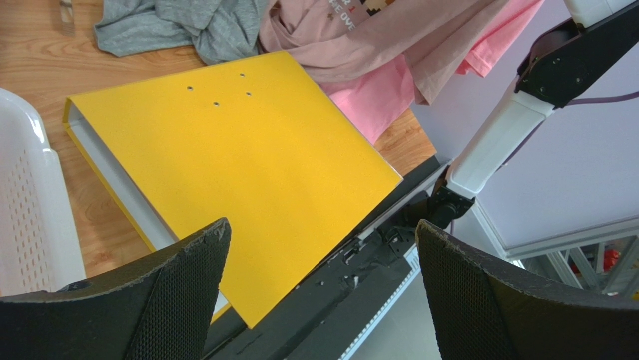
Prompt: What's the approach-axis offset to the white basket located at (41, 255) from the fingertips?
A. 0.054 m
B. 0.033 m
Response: B

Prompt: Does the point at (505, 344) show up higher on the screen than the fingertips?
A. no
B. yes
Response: A

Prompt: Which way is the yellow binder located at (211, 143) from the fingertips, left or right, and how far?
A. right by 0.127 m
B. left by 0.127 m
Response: B

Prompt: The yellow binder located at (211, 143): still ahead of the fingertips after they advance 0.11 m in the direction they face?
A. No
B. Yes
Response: B

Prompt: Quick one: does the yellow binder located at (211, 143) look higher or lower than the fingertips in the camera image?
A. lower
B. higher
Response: B

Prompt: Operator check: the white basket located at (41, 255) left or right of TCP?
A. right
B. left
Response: B

